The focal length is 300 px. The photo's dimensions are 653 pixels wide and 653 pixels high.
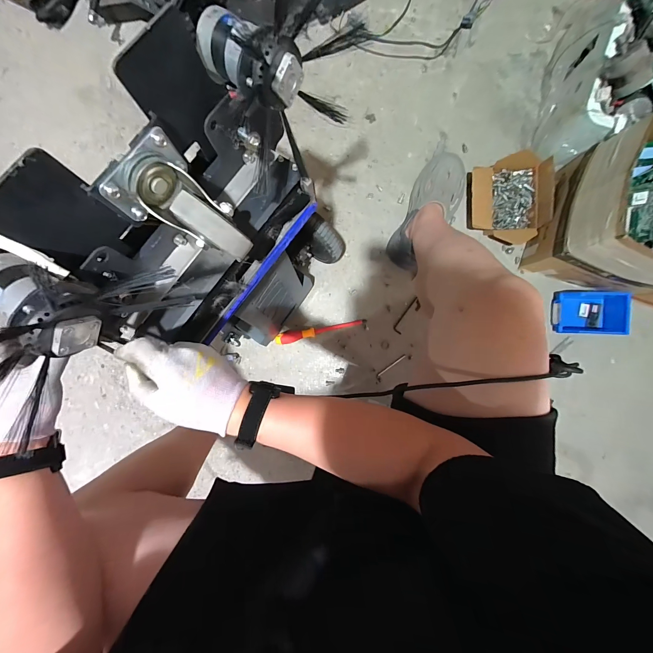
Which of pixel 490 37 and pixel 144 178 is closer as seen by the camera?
pixel 144 178

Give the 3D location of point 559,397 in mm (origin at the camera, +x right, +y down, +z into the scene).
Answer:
(672, 208, 877)

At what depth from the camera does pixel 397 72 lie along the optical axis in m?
0.820

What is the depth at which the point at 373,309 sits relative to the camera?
845 millimetres

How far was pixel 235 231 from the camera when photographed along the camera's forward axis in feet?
1.119

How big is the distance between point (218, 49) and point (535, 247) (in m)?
0.763

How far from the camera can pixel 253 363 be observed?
0.863 m

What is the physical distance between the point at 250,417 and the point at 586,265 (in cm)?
73.6

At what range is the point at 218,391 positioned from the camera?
1.049 ft

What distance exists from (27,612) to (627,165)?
0.990 meters

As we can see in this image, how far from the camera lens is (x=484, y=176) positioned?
760 millimetres

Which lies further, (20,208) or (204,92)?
(204,92)

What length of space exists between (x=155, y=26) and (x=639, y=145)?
0.726 meters

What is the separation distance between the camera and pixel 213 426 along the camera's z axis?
1.055 feet

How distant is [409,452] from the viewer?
313 mm

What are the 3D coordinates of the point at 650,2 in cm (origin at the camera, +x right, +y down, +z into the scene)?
(58.1, -58.0, 55.8)

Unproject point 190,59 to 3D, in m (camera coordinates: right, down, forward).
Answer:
(-0.143, -0.279, 0.318)

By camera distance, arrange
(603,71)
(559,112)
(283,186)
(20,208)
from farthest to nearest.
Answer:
(559,112) → (603,71) → (283,186) → (20,208)

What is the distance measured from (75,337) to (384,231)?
0.728 m

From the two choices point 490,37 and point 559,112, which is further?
point 490,37

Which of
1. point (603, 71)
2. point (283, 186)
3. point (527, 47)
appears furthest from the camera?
point (527, 47)

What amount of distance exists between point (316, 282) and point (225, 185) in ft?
1.418

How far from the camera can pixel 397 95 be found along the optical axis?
82.8cm
